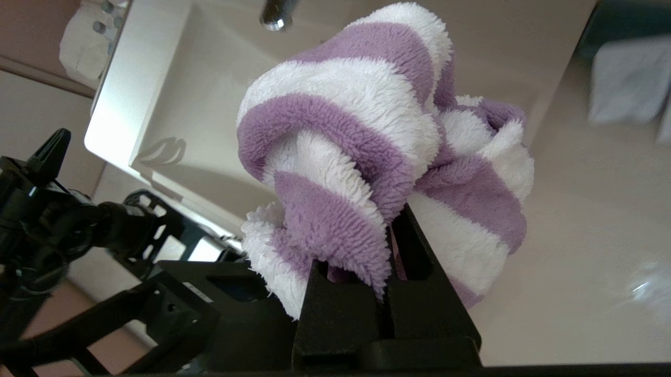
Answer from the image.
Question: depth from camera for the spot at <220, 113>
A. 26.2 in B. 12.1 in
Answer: A

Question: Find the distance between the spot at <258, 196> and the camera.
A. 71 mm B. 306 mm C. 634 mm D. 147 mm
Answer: C

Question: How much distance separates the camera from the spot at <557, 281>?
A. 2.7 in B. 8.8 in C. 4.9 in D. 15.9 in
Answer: D

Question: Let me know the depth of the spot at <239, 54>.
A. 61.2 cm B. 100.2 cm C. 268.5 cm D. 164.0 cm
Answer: A

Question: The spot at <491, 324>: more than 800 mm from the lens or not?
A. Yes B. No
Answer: B

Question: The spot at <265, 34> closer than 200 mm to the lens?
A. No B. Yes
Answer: A

